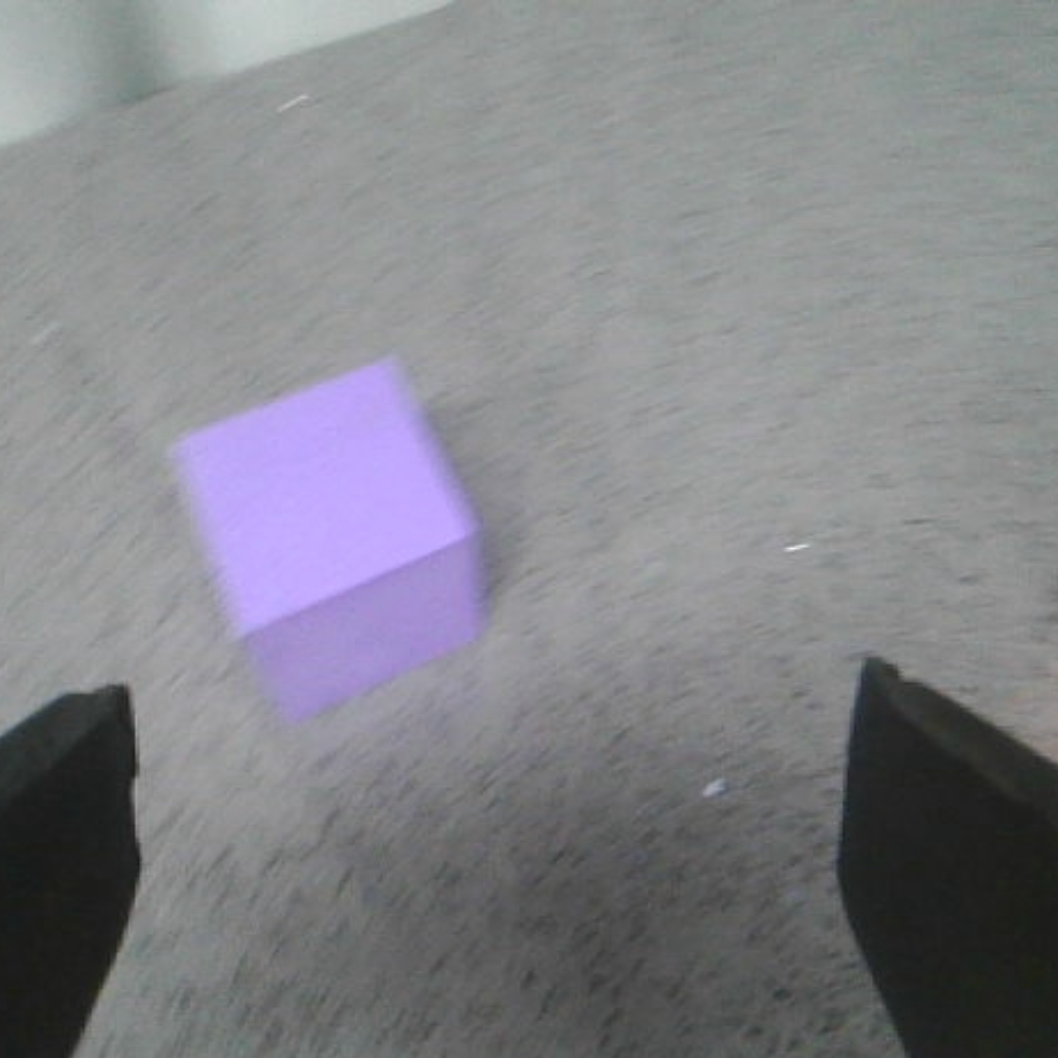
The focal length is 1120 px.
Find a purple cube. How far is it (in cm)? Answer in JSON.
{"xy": [337, 527], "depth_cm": 28.0}
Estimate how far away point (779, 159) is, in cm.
42.5
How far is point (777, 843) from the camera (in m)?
0.292
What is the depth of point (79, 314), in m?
0.404
